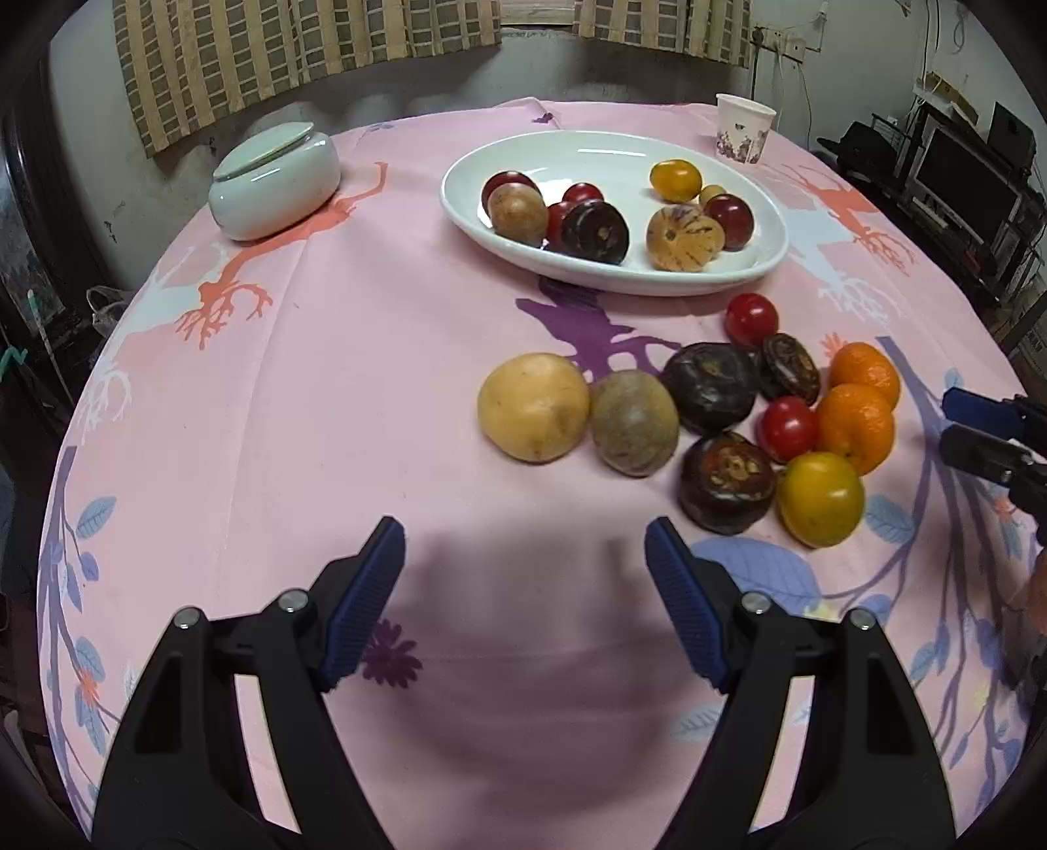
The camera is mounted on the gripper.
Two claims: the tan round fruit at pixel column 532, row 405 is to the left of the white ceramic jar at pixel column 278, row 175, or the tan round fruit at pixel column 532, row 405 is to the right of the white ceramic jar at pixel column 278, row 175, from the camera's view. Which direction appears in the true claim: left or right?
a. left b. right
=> b
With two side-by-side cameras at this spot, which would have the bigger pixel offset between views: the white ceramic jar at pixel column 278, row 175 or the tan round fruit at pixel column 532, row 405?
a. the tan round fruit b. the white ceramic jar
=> a
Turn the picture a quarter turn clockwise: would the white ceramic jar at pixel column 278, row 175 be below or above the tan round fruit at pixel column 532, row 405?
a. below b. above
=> b
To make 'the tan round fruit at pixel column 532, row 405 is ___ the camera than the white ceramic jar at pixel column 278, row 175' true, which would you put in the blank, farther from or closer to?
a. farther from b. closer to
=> b
